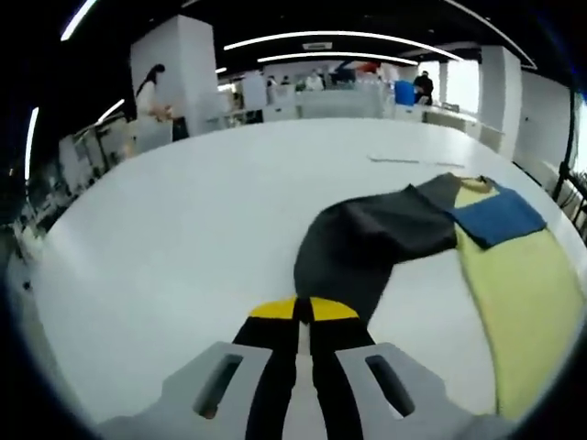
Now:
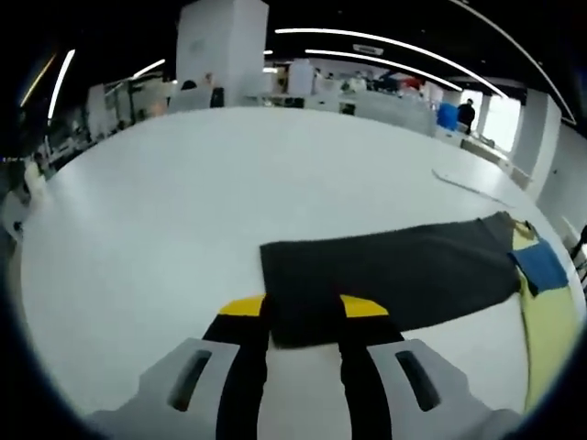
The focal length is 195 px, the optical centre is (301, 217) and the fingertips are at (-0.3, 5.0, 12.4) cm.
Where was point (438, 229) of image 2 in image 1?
[364, 206]
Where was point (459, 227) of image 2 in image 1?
[385, 200]
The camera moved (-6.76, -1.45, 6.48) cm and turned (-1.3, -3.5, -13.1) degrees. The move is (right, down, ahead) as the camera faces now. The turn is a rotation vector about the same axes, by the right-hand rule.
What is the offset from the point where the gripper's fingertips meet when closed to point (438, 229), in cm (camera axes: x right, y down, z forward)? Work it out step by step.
Same point in image 1: (364, 206)
Lens distortion: too large to triangulate
Estimated depth ≈ 20.4 cm
Right of the camera ≈ 17.5 cm
Down from the camera ≈ 1.6 cm
Offset = (right, down, depth) - fingertips = (17.5, 1.6, 20.4) - (-0.3, 5.0, 12.4) = (17.8, -3.4, 8.0) cm
Would the fingertips close on that exact spot? no
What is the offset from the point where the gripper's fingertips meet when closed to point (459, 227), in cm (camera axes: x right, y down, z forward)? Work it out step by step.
Same point in image 1: (385, 200)
Lens distortion: too large to triangulate
Estimated depth ≈ 20.8 cm
Right of the camera ≈ 22.3 cm
Down from the camera ≈ 1.5 cm
Offset = (right, down, depth) - fingertips = (22.3, 1.5, 20.8) - (-0.3, 5.0, 12.4) = (22.6, -3.5, 8.4) cm
Would the fingertips close on that exact spot? no
